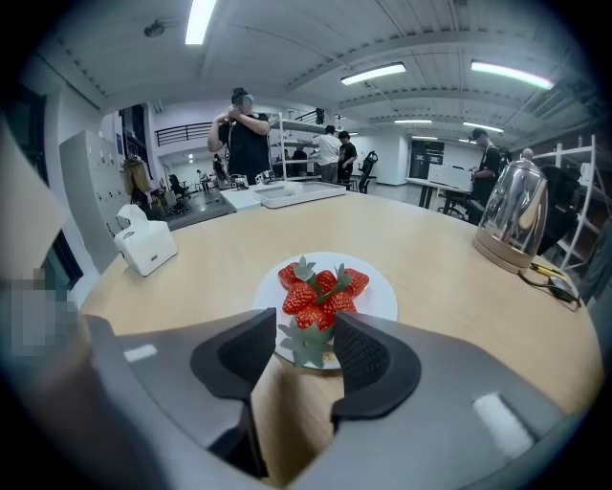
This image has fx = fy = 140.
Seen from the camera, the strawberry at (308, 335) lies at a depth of 11.0 centimetres.
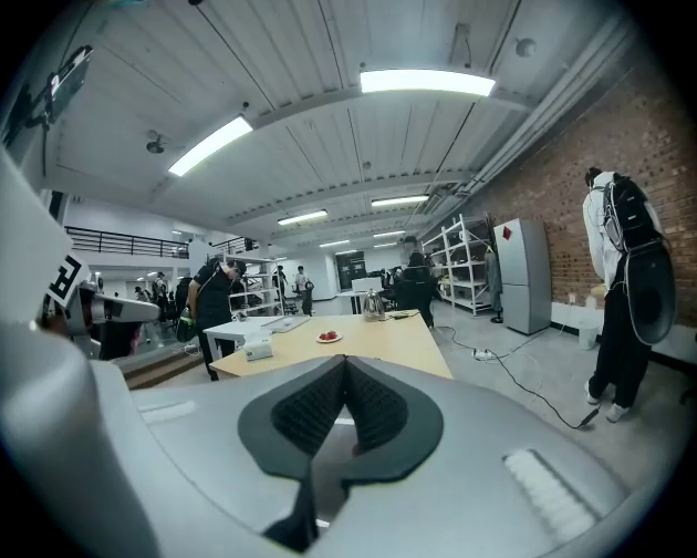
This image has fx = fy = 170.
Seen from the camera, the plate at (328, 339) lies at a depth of 87.8 centimetres.
